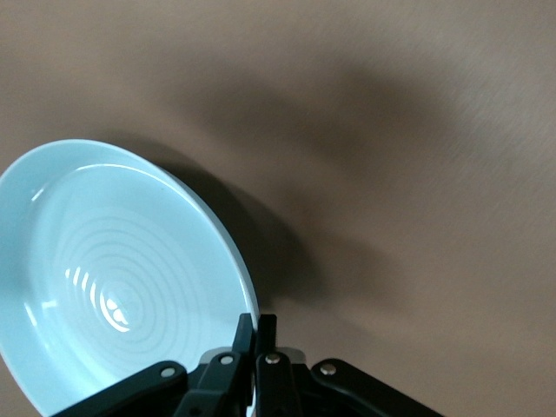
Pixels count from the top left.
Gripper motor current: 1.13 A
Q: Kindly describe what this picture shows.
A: The picture shows a glossy pale blue round dish with concentric rings at its centre, its rim at the jaws of a black gripper, against a plain brownish surface with soft shadows.
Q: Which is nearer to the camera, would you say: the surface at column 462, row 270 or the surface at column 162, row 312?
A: surface at column 462, row 270
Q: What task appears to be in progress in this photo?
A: The gripper appears to be grasping or holding an item of tableware by its rim.
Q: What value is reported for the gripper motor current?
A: 1.13 A
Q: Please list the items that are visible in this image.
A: The image shows a light-coloured round dish, a black gripper with metal screws, and a plain brownish surface.
